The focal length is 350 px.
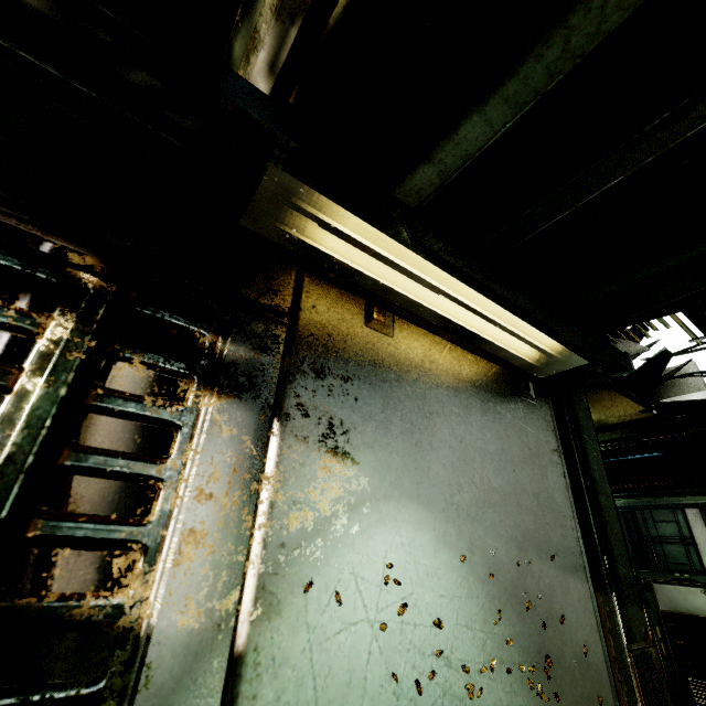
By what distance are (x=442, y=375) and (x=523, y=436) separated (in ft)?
1.84

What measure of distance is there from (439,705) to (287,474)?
0.75 metres

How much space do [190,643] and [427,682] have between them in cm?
67

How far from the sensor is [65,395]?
729 mm

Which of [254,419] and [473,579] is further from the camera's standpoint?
[473,579]

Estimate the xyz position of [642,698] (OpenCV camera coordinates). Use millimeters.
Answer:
(1211, 1447, 1477)

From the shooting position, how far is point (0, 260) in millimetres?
749

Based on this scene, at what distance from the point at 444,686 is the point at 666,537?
12.2m

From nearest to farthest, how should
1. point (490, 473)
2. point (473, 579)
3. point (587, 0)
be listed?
point (587, 0), point (473, 579), point (490, 473)

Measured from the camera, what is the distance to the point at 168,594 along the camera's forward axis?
69cm

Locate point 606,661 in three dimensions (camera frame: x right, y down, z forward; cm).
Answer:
(102, 125, 143)

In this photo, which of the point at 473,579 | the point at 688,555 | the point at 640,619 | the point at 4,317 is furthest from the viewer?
the point at 688,555

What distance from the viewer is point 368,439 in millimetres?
1141

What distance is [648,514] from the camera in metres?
9.74

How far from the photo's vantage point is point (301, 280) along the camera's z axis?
4.01 ft

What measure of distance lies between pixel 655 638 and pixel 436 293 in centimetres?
1275

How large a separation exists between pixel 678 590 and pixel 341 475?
12.5m

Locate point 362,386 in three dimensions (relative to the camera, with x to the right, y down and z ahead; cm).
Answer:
(3, 12, 121)

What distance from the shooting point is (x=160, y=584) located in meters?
0.71

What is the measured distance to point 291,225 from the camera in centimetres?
109

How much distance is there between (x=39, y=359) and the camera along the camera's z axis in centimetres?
73

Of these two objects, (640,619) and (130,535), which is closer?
(130,535)

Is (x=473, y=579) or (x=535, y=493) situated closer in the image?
(x=473, y=579)
